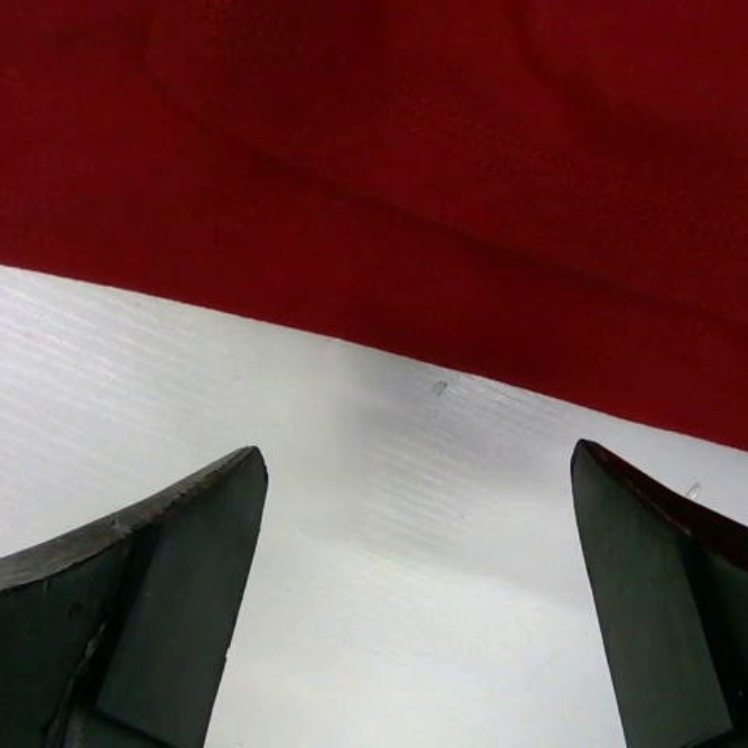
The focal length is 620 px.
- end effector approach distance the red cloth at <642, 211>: 0.05 metres
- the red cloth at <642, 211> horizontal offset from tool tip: Right 0.06 metres
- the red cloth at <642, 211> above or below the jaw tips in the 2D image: Above
